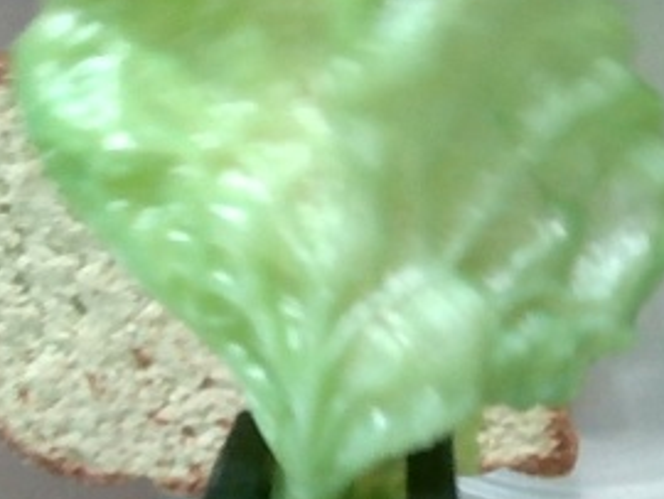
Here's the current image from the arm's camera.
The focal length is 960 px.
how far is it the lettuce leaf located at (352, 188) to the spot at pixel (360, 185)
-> 0.1 centimeters
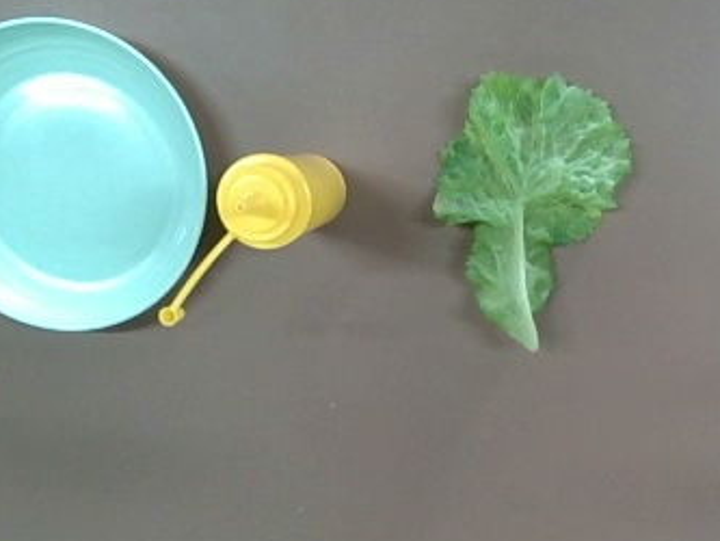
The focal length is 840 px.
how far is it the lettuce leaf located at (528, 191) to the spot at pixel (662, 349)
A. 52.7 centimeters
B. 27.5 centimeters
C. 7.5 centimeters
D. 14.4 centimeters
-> D. 14.4 centimeters
